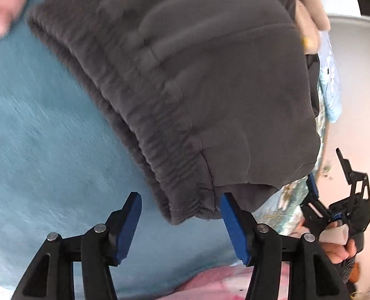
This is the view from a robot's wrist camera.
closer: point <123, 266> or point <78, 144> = Point <78, 144>.
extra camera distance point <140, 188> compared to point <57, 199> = 1.7 in.
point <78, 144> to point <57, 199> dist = 1.9 in.
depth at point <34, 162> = 3.5 in.
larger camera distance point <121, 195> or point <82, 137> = Point <121, 195>.
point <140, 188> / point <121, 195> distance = 0.7 in.
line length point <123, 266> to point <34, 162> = 5.5 in.
